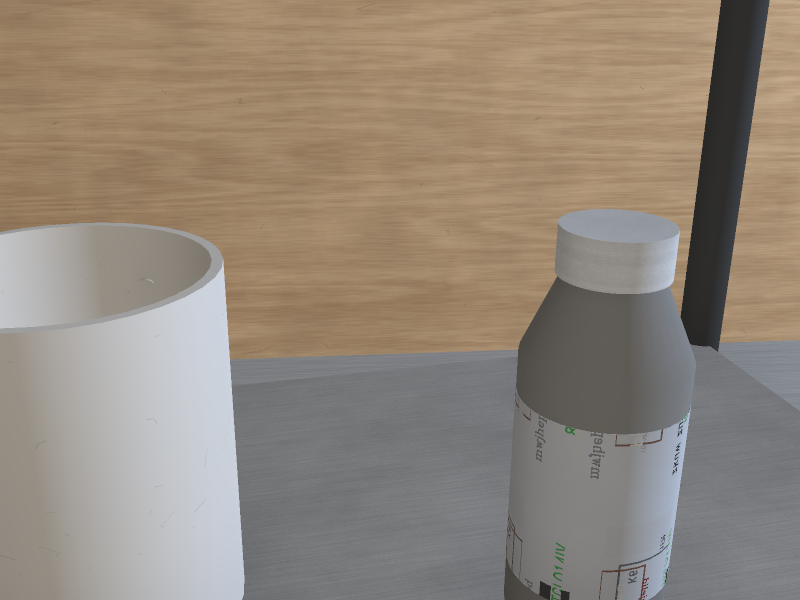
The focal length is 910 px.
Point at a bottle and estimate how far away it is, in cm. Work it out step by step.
Position in the image: (600, 416)
Edge pixels: (515, 401), (689, 412)
Size in pixels = sqrt((689 - 515)^2 + (412 - 401)^2) = 174 px
Physical size: about 4.4 cm
Depth = focal length * physical size / size in pixels = 910 * 4.4 / 174 = 23.0 cm
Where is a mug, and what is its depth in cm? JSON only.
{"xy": [116, 417], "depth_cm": 20.9}
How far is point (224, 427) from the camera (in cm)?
24.2
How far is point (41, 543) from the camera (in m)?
0.213
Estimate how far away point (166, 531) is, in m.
0.227
